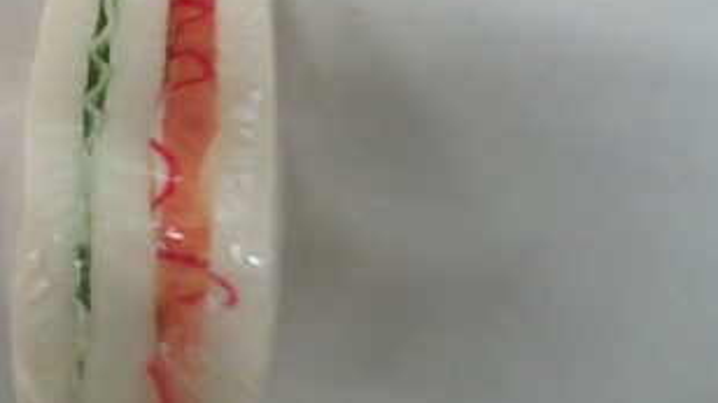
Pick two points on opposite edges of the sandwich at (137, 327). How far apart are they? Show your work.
Actual size: about 4.8 cm
Edges: (10, 327), (273, 327)
Apparent size = 273 - 10 = 263 px
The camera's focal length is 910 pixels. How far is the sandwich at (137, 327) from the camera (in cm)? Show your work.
Distance = focal length * actual size / apparent size = 910 * 4.8 / 263 = 16.6 cm
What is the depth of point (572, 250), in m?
0.233
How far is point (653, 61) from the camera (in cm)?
21.5
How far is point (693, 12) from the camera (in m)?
0.210
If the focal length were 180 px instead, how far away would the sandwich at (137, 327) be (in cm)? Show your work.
Distance = focal length * actual size / apparent size = 180 * 4.8 / 263 = 3.3 cm
